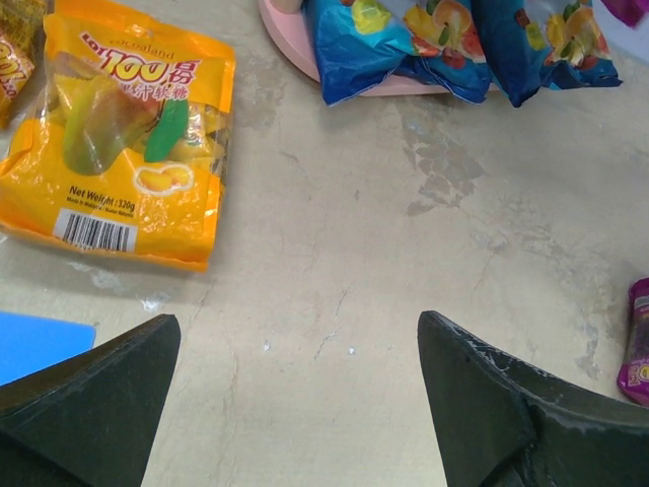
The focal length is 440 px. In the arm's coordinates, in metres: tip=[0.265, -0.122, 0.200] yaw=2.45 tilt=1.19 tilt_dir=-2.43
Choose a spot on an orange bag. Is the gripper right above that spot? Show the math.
Orange bag: pixel (104, 185)
Where the gripper would land: (213, 360)
Offset right in the picture ≈ -0.080 m
Offset up in the picture ≈ 0.092 m
Picture right, in the arm's axes = (cos(yaw), sin(yaw)) = (cos(2.45), sin(2.45)) = (-0.770, 0.638)
Picture up, in the arm's axes = (-sin(yaw), cos(yaw)) = (-0.638, -0.770)
Move = offset right · picture right + offset up · picture up = -0.080 · (-0.770, 0.638) + 0.092 · (-0.638, -0.770) = (0.003, -0.122) m
Target = tip + move = (0.265, -0.122) + (0.003, -0.122) = (0.268, -0.244) m
Distance to move = √(0.003² + (-0.122)²) = 0.122 m
Lined up (within 0.02 m)? 0.122 ≥ 0.02, so no
